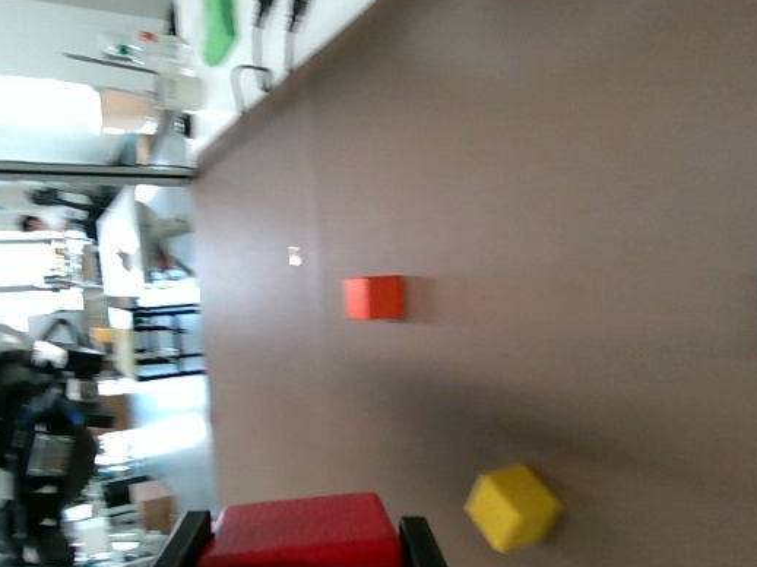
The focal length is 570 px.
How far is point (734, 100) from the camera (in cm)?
33.3
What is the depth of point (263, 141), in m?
1.022
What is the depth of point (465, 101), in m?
0.538
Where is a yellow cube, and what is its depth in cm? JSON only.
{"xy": [512, 507], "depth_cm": 45.9}
